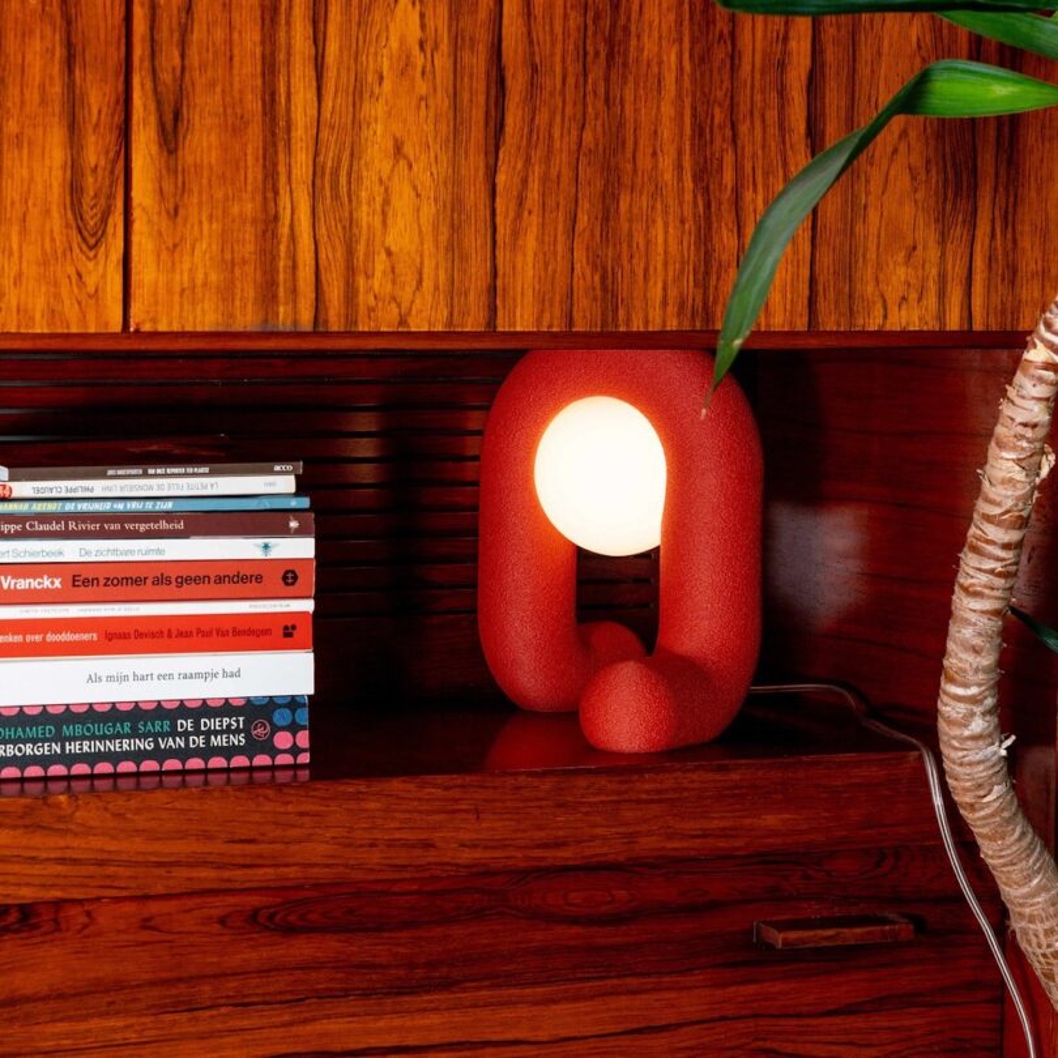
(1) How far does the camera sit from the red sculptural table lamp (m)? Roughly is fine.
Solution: 1.5 m
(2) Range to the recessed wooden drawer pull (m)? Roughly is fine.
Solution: 1.4 m
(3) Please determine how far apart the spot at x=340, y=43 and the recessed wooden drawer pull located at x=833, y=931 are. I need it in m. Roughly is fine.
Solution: 0.7 m
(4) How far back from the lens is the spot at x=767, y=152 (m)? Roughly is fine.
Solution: 1.4 m
